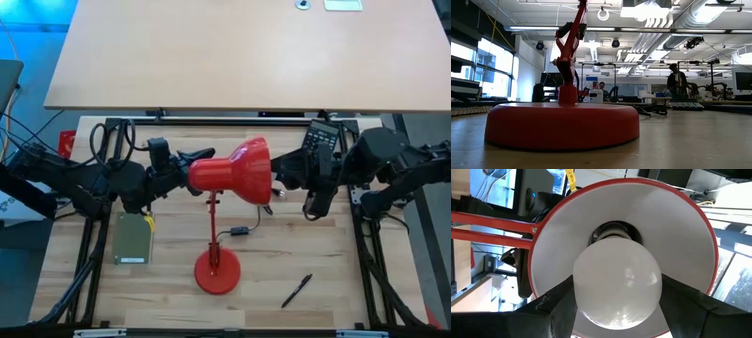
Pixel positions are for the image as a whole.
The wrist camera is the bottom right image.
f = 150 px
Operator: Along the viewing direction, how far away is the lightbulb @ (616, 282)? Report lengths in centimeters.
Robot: ~8.6 cm
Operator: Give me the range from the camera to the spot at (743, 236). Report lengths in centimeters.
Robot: ~105.8 cm
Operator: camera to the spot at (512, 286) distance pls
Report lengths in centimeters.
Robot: ~241.0 cm
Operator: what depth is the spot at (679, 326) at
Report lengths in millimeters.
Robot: ~76 mm
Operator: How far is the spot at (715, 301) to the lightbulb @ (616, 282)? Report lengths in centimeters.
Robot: ~4.6 cm
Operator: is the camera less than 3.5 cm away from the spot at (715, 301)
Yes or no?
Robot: No
